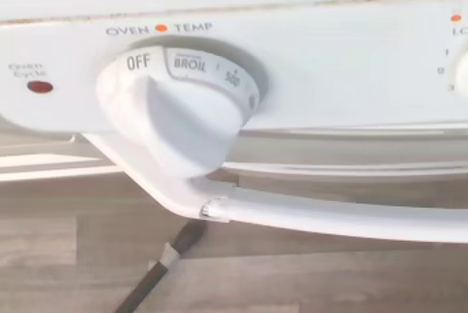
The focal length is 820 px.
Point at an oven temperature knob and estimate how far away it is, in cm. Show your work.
Location: (169, 101)
Edges: (141, 142), (216, 55)
Size in pixels = sqrt((216 - 141)^2 + (142 - 55)^2) = 115 px
True size ≈ 4.1 cm
Depth = focal length * true size / size in pixels = 820 * 4.1 / 115 = 29.2 cm
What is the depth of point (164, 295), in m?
1.162
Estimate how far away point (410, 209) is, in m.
0.399
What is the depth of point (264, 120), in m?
0.347
